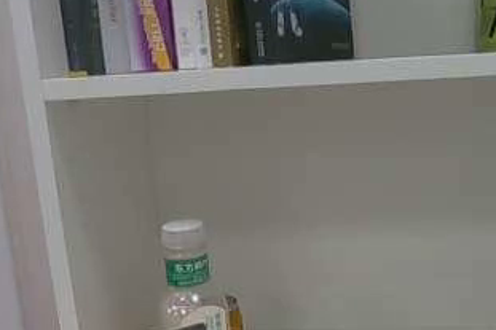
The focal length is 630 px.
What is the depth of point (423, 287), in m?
0.753
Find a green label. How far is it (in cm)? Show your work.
Pixel: (188, 271)
Endpoints: (166, 275), (210, 269)
Apparent size = √((210 − 166)² + (275 − 269)²) = 44 px
Physical size ≈ 3.8 cm
Depth = focal length × physical size / apparent size = 630 × 3.8 / 44 = 54.4 cm
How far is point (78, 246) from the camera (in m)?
0.554
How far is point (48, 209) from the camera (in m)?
0.466
